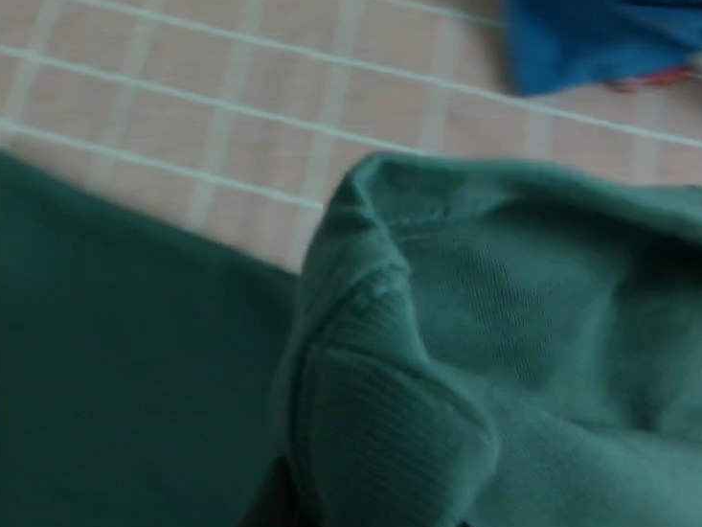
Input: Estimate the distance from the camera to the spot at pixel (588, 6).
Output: 40.5 centimetres.
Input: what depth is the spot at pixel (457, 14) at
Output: 44.2 centimetres.
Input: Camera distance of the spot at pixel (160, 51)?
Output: 42.5 centimetres.
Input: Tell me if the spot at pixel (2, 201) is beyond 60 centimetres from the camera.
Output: No.
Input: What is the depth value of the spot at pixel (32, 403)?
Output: 35.3 centimetres.
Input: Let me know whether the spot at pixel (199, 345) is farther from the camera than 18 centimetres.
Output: Yes.
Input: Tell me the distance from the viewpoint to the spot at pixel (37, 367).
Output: 35.8 centimetres.
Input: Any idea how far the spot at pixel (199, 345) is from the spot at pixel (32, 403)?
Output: 7.2 centimetres.
